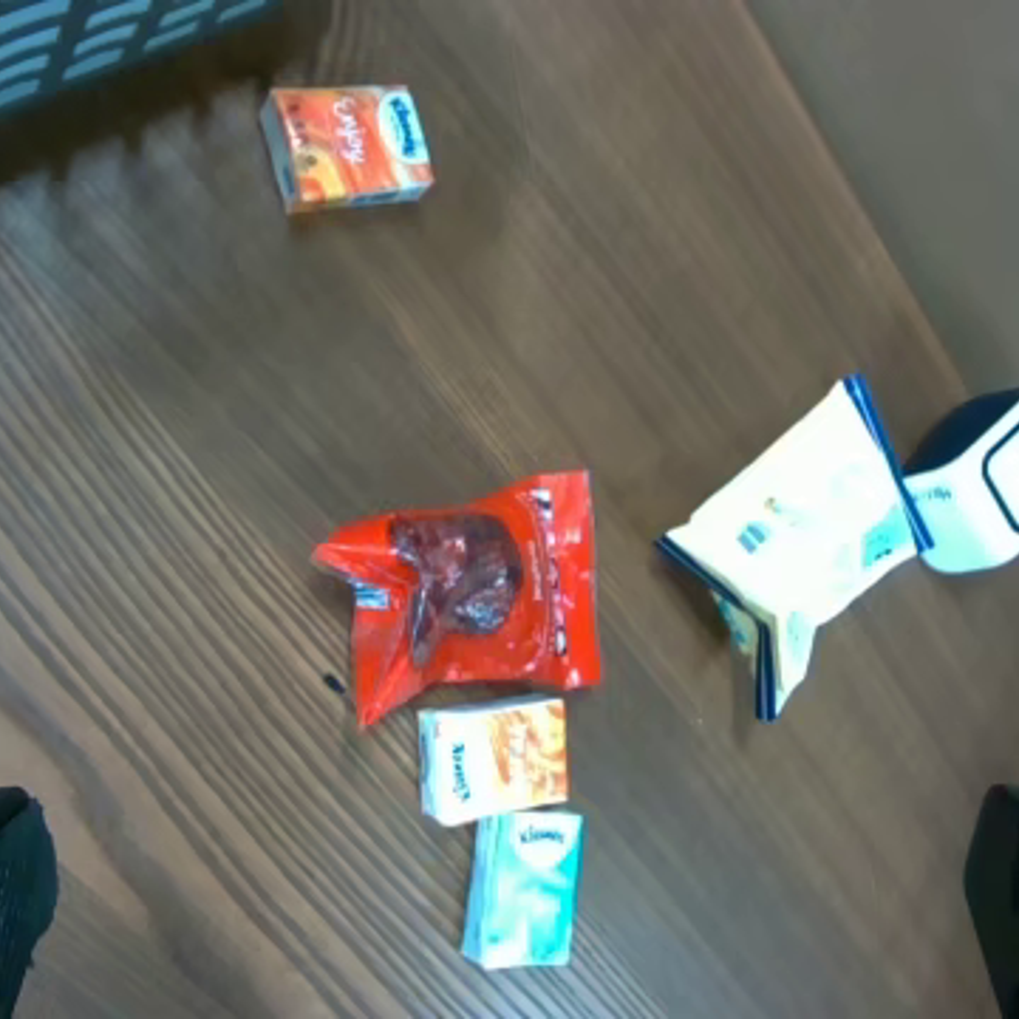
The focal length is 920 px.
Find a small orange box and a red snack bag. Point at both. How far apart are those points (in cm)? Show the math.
Small orange box: at (343, 131), depth: about 43.6 cm
Red snack bag: at (474, 576), depth: about 42.6 cm
Offset in the image plane: about 22.0 cm
Depth offset = 43.6 - 42.6 = 1.0 cm
Straight-line distance = sqrt(offset in the image plane^2 + depth offset^2) = sqrt(22.0^2 + 1.0^2) = 22.0 cm
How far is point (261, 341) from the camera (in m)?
0.43
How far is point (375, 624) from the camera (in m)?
0.43
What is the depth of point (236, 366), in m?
0.43
